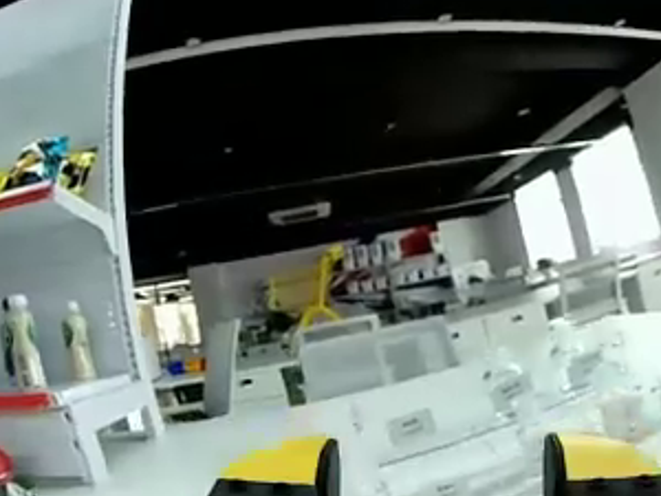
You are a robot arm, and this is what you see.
i need the depth for the spot at (481, 49)
Answer:
3.32 meters
How much distance separates the camera from the spot at (622, 329)?
Answer:
1.01 meters
From the spot at (604, 239), how far is the spot at (558, 212)?
Answer:
0.70 meters
Quick one: depth of the spot at (208, 197)?
Answer:
5.34 meters
Does the gap between the lens and the spot at (558, 212) exceed 2.8 meters? Reply YES or NO.
Answer:
YES
depth from camera for the spot at (382, 386)
Answer:
1.20 meters
